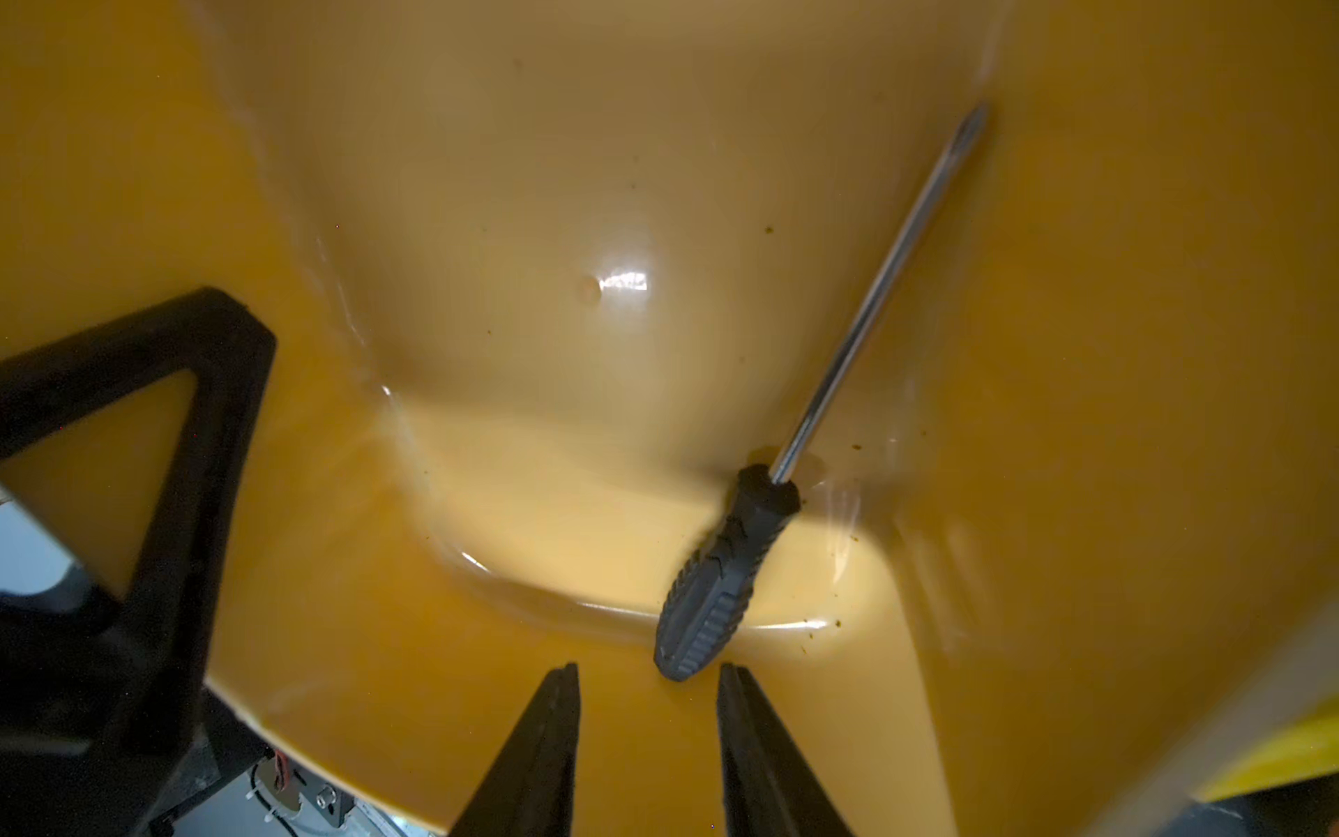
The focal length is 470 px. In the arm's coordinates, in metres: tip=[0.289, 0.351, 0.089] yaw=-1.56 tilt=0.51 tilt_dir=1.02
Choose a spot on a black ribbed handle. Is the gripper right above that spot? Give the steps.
Black ribbed handle: pixel (708, 597)
Going straight down, the gripper lands at: (716, 589)
Gap right in the image ≈ -0.002 m
Gap up in the image ≈ -0.004 m
Image right, in the arm's axes = (cos(yaw), sin(yaw)) = (cos(-1.56), sin(-1.56)) = (0.011, -1.000)
Image up, in the arm's axes = (-sin(yaw), cos(yaw)) = (1.000, 0.011)
Move = gap right · image right + gap up · image up = -0.002 · (0.011, -1.000) + (-0.004) · (1.000, 0.011) = (-0.004, 0.002) m
Goal = tip + move = (0.289, 0.351) + (-0.004, 0.002) = (0.285, 0.353) m
Distance to move = √((-0.004)² + 0.002²) = 0.004 m
Lined up (within 0.02 m)? 0.004 < 0.02, so yes
